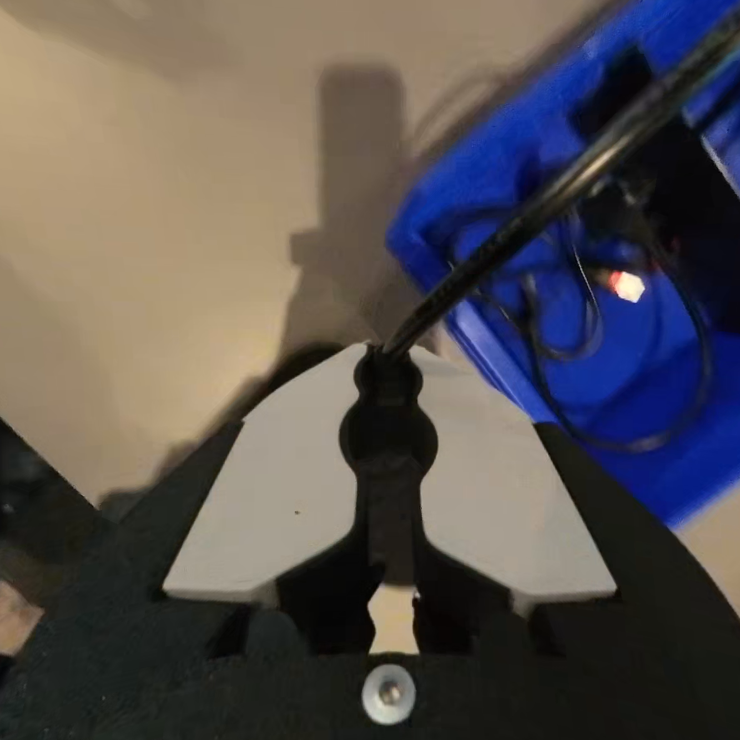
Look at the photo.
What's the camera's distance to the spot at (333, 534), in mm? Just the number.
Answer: 70
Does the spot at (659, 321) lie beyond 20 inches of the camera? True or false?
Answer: false
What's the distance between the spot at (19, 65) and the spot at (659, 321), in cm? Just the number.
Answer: 42.3
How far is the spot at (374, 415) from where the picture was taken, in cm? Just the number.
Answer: 29.0
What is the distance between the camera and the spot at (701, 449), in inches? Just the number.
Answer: 9.4
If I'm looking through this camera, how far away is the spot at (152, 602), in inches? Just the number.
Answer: 2.4
